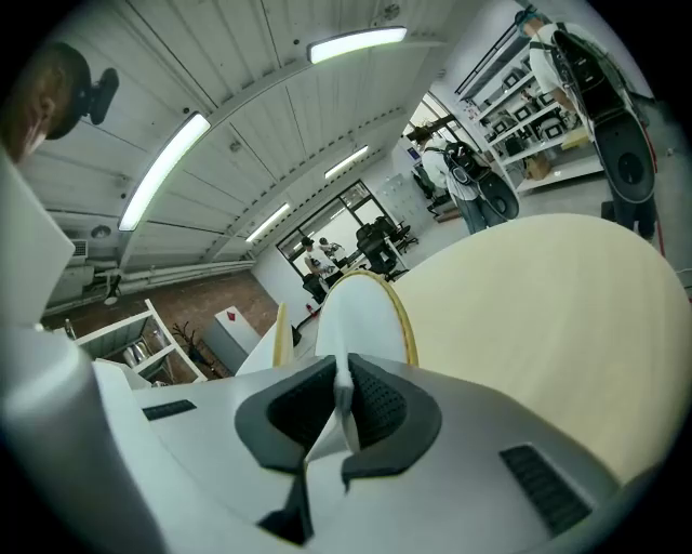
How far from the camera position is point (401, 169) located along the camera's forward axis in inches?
175.73

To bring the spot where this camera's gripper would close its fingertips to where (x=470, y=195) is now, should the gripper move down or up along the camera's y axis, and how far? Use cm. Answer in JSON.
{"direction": "up", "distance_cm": 75.8}

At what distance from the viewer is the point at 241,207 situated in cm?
274.7

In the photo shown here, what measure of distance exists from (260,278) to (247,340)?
9.643 ft

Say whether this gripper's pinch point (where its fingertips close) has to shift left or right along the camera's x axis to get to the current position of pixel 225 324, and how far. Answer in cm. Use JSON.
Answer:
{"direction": "left", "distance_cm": 170.4}

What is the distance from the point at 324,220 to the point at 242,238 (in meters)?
2.336

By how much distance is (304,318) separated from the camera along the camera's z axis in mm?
5015

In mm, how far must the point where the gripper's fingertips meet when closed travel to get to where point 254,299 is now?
4848

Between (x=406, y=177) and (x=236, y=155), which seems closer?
(x=236, y=155)

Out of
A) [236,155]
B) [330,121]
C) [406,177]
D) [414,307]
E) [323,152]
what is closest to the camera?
[414,307]

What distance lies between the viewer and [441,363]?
0.993ft

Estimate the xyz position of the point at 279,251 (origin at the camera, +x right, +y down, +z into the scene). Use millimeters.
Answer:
(-1868, -679, 4721)

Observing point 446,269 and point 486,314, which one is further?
point 446,269

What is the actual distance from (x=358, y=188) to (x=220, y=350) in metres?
5.062

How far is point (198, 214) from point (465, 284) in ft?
10.416

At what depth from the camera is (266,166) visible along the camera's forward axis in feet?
7.437

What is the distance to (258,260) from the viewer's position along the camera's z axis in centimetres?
472.9

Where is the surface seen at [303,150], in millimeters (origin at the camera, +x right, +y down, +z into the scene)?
(-698, -2251, 2536)

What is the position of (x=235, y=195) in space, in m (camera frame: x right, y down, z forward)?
(-1.795, -1.331, 2.322)

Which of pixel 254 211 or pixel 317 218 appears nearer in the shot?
pixel 254 211

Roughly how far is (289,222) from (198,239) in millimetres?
2603

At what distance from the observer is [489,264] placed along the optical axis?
416mm

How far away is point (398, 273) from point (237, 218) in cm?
335.4

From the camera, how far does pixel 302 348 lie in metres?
3.325

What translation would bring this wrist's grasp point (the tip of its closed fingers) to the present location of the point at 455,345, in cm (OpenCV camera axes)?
(26.6, 11.0, 20.4)

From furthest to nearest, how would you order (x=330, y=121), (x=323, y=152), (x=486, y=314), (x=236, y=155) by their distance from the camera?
(x=323, y=152)
(x=330, y=121)
(x=236, y=155)
(x=486, y=314)

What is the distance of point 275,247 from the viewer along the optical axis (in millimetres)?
4694
